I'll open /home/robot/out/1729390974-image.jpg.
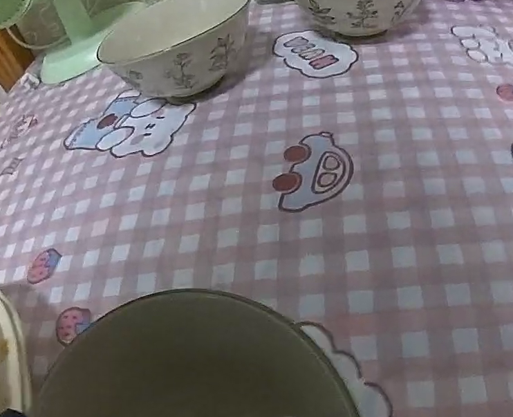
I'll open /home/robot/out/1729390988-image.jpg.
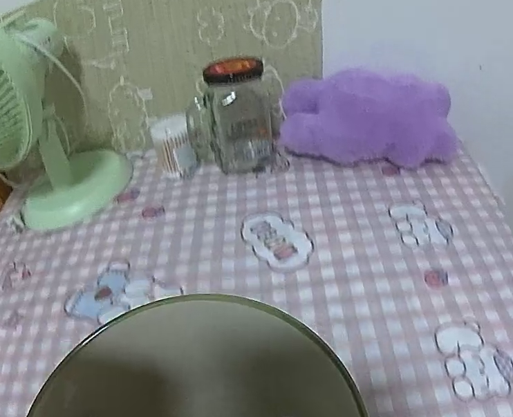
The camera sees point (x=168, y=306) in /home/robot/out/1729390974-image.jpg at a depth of 14.1 centimetres.
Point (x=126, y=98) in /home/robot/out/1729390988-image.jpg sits 61.9 centimetres from the camera.
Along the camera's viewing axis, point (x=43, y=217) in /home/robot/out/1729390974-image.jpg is 31.8 centimetres out.
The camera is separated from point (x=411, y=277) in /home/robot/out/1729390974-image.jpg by 20.1 centimetres.
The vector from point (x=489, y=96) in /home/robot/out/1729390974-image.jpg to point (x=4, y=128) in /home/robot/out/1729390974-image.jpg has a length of 51.8 centimetres.
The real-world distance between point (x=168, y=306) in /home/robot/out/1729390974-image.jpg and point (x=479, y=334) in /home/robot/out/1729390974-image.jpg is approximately 14.0 centimetres.
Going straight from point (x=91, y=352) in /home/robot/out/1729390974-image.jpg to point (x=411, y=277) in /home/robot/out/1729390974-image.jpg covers 15.2 centimetres.
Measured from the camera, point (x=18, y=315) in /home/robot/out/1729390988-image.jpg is 42.3 centimetres away.
